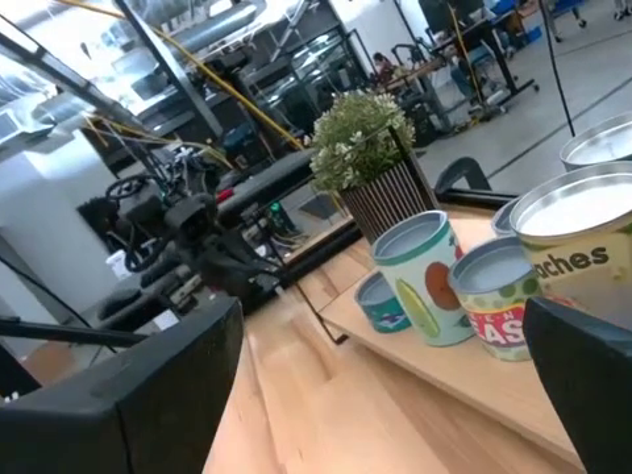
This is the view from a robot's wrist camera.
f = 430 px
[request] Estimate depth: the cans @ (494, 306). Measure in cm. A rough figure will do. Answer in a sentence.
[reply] From the viewpoint of this photo, the cans @ (494, 306) is 25 centimeters away.
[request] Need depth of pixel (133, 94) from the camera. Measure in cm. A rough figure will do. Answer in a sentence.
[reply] The range from the camera to pixel (133, 94) is 393 centimeters.
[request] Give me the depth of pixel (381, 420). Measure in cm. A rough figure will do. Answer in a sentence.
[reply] The distance between the lens and pixel (381, 420) is 35 centimeters.
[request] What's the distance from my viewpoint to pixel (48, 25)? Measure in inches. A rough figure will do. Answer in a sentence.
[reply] Along the camera's viewing axis, pixel (48, 25) is 127 inches out.
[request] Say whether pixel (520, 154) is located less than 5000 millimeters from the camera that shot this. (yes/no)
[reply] yes
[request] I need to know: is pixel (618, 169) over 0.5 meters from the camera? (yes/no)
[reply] no
